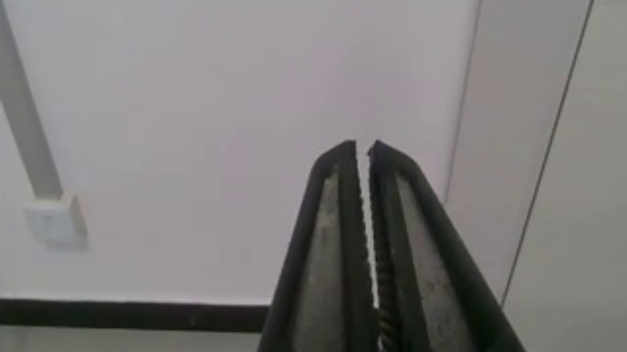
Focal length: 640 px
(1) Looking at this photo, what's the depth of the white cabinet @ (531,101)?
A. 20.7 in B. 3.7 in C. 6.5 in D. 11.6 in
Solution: A.
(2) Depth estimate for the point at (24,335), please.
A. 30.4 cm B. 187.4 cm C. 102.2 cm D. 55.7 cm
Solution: C.
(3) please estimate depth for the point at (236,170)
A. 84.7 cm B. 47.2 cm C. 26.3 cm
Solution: A.
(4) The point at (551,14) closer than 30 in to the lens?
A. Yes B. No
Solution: A.
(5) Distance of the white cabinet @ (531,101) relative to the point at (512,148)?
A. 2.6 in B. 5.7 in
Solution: A.
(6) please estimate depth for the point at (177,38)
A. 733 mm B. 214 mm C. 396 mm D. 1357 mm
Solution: A.
